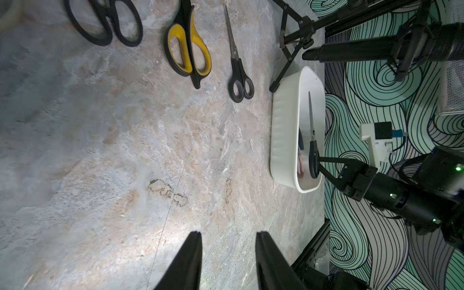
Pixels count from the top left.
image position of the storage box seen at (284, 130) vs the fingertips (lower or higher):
higher
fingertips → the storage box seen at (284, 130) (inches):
10.7
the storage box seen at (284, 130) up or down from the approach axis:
down
